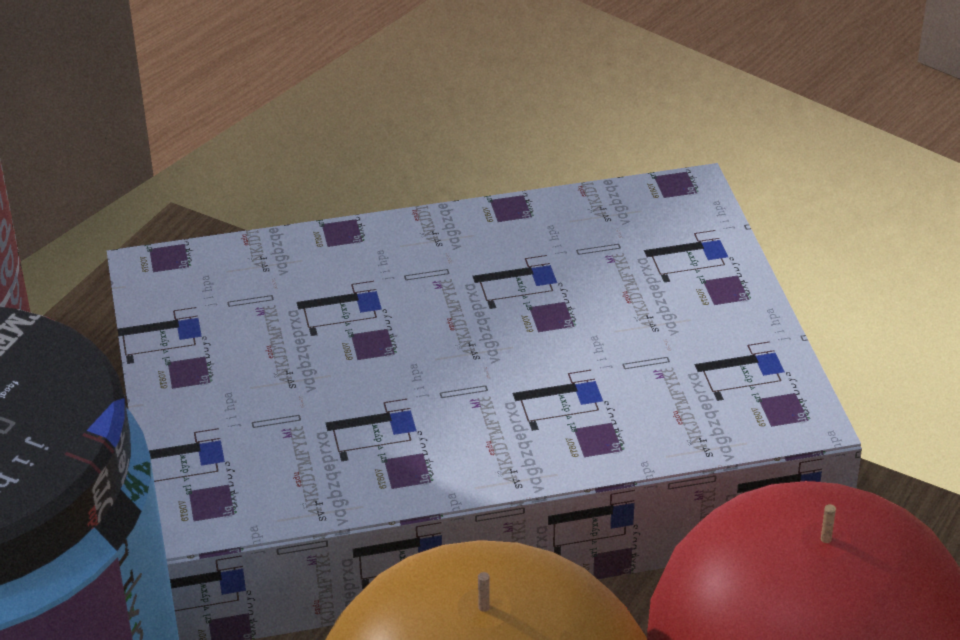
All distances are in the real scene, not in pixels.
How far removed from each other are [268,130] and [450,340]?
17.1cm

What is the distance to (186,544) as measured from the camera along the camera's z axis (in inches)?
21.69

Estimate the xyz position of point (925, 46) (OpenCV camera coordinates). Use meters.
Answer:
(0.496, -0.304, 2.379)

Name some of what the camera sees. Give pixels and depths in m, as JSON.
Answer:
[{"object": "book", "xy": [462, 389], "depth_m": 0.594}]

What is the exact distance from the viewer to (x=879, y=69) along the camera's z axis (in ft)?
7.85

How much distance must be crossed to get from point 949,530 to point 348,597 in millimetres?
170

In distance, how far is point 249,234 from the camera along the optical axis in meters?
0.65

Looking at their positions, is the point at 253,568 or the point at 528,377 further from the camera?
the point at 528,377

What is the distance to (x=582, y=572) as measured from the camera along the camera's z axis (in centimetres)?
50.0

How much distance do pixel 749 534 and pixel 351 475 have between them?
0.391ft

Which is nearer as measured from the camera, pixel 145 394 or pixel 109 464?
pixel 109 464

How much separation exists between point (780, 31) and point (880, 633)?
2.03 m

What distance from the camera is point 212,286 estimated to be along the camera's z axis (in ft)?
2.07

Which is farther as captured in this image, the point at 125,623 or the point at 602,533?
the point at 602,533

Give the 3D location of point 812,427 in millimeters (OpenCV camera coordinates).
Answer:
(90, 29, 581)

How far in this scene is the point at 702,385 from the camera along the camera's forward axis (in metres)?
0.59

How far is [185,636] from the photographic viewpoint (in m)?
0.57

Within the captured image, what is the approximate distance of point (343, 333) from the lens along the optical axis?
2.011 ft
